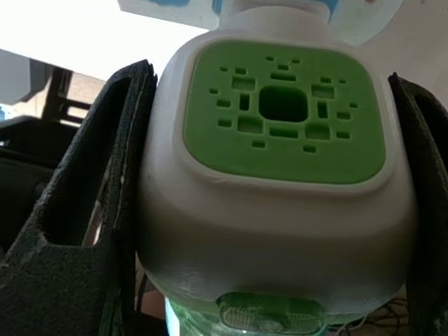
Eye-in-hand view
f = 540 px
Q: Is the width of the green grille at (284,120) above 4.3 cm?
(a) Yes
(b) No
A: b
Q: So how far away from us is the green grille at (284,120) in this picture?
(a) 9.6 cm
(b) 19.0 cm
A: a
